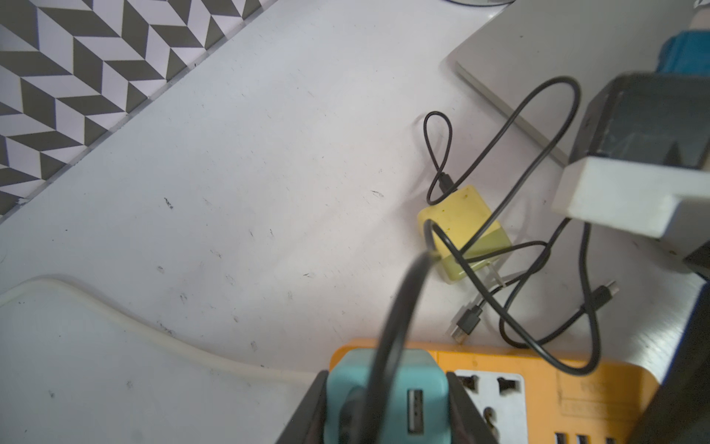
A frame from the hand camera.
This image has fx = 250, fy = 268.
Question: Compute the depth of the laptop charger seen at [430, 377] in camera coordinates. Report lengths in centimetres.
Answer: About 8.1 cm

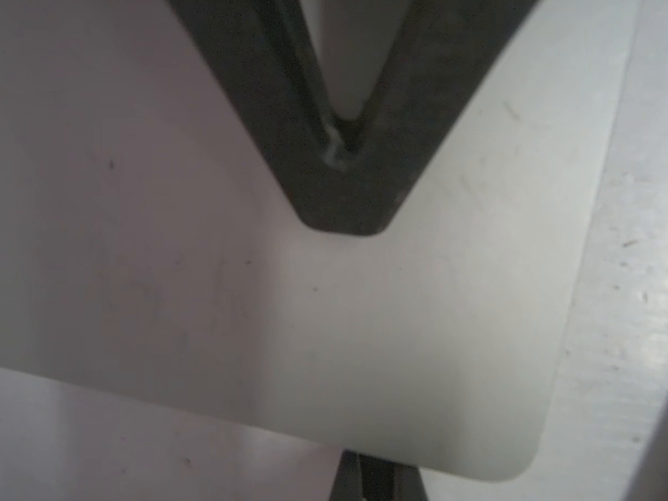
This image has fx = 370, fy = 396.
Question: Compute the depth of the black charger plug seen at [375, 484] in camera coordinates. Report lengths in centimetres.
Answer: About 9.3 cm

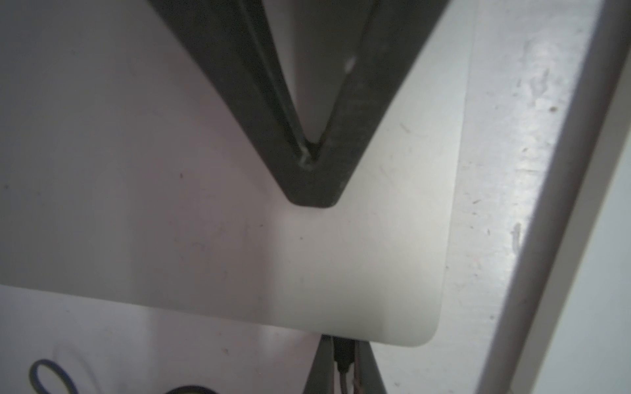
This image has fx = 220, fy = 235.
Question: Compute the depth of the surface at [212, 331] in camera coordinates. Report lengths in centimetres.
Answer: About 10.6 cm

